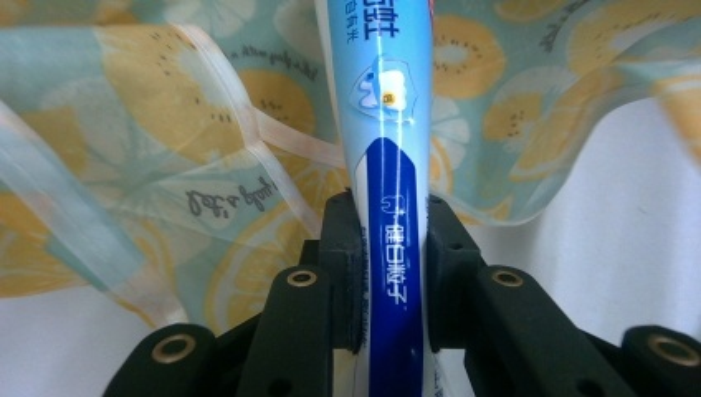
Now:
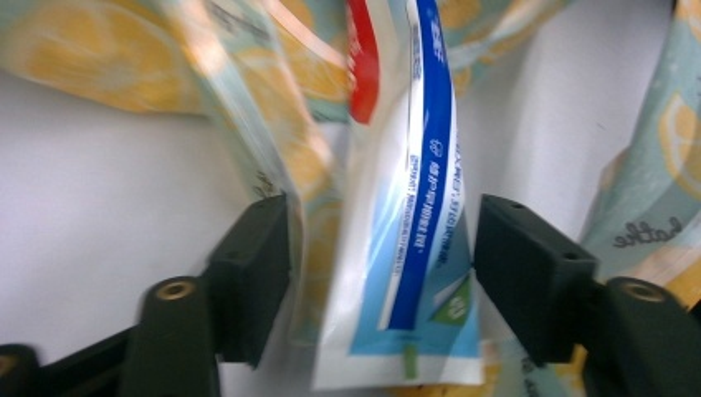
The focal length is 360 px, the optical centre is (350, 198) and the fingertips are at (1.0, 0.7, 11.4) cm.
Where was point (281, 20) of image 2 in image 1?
[276, 142]
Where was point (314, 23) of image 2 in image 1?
[320, 126]
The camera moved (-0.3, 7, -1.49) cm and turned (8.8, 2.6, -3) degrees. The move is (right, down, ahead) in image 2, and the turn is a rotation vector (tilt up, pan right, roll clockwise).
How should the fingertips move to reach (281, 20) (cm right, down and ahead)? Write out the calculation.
Match in image 1: (276, 142)
Lens distortion: small
With the camera's turn undone = (276, 142) rotated by (-8.8, -2.6, 3) degrees = (261, 193)
Parallax in y = 193 − 20 = 173 px
Pixels from centre = 193 − 198 = -5 px
Depth = (focal length × move down − pixels from centre × move ahead) ÷ parallax = (360 × 7 − (-5) × (-1.49)) ÷ 173 = (2520 − 7.45) ÷ 173 = 2512.55 ÷ 173 = 14.5 cm
Right of the camera = (x − centre x) × depth ÷ focal length = (281 − 350) × 14.5 ÷ 360 = -2.8 cm
Down from the camera = (y − centre y) × depth ÷ focal length = (20 − 198) × 14.5 ÷ 360 = -7.2 cm
From the fingertips = (right, down, depth) − fingertips = (-2.8, -7.2, 14.5) − (1.0, 0.7, 11.4) = (-3.8, -7.9, 3.1) cm
Would closing now pinch that exact spot? no
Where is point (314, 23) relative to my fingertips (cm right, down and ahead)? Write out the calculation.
Match in image 1: (320, 126)
Lens distortion: small
With the camera's turn undone = (320, 126) rotated by (-8.8, -2.6, 3) degrees = (307, 180)
Parallax in y = 180 − 23 = 157 px
Pixels from centre = 180 − 198 = -18 px
Depth = (focal length × move down − pixels from centre × move ahead) ÷ parallax = (360 × 7 − (-18) × (-1.49)) ÷ 157 = (2520 − 26.82) ÷ 157 = 2493.18 ÷ 157 = 15.9 cm
Right of the camera = (x − centre x) × depth ÷ focal length = (314 − 350) × 15.9 ÷ 360 = -1.6 cm
Down from the camera = (y − centre y) × depth ÷ focal length = (23 − 198) × 15.9 ÷ 360 = -7.7 cm
From the fingertips = (right, down, depth) − fingertips = (-1.6, -7.7, 15.9) − (1.0, 0.7, 11.4) = (-2.6, -8.4, 4.5) cm
Would closing now pinch that exact spot? no
